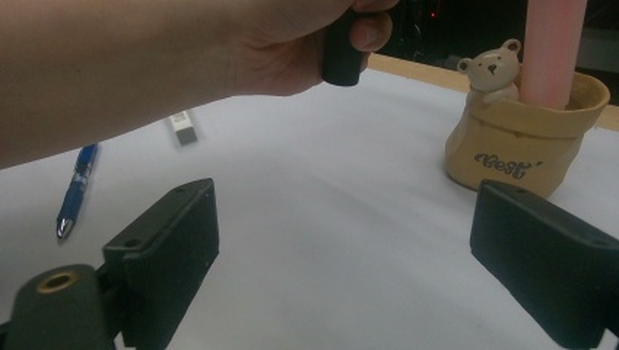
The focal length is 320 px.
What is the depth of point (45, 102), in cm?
14.3
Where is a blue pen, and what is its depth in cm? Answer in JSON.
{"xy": [67, 215], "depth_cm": 25.2}
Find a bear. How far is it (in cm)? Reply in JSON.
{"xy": [491, 70], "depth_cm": 18.9}
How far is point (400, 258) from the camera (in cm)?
20.4
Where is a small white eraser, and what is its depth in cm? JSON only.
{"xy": [178, 127], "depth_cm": 32.2}
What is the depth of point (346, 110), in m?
0.360
